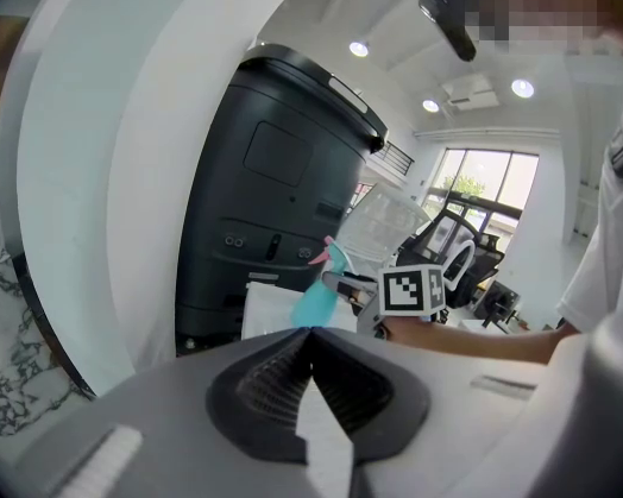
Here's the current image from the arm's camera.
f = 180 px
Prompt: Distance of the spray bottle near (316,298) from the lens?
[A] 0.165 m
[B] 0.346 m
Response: [B] 0.346 m

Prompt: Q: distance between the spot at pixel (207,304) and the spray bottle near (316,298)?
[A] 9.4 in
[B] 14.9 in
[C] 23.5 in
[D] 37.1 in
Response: [B] 14.9 in

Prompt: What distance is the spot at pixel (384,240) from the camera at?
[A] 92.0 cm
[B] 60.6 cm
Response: [A] 92.0 cm

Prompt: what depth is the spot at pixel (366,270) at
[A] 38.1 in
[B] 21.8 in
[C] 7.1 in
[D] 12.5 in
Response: [A] 38.1 in

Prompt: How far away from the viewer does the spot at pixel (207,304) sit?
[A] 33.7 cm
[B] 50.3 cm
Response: [B] 50.3 cm

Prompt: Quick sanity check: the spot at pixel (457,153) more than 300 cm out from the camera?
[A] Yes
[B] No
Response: [A] Yes

